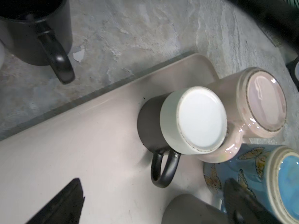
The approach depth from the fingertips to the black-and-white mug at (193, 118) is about 8 cm.
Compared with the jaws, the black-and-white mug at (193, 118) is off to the right.
